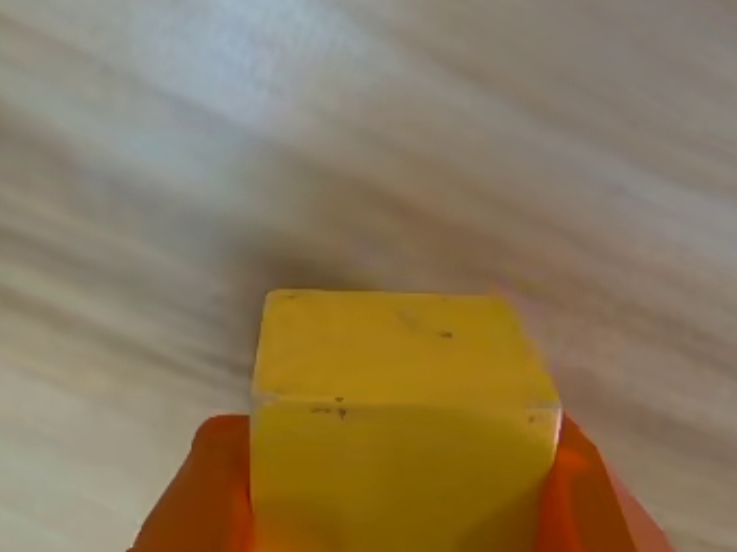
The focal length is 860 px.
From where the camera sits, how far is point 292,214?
0.490 feet

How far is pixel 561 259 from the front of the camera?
15.2 cm

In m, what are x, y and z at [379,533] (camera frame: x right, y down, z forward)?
(0.002, 0.037, 0.120)

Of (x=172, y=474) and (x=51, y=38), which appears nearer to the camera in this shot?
(x=51, y=38)

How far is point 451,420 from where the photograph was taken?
113mm

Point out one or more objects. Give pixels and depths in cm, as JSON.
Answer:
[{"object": "yellow cube", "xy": [401, 437], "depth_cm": 11.4}]

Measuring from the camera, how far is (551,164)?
146 mm

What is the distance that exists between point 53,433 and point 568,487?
10.5 centimetres

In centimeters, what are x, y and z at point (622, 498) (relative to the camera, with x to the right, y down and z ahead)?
(3.4, 3.0, 11.2)

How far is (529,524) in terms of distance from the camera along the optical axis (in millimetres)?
121

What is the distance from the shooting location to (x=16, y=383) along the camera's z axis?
0.163 m

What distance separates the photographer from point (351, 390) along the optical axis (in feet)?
0.375

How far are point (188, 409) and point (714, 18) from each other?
0.371ft

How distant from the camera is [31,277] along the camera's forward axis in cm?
15.5

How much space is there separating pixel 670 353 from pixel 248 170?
0.084 meters

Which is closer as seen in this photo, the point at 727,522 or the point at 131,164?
the point at 131,164

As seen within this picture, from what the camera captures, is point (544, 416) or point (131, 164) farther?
point (131, 164)

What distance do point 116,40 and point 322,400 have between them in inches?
2.70
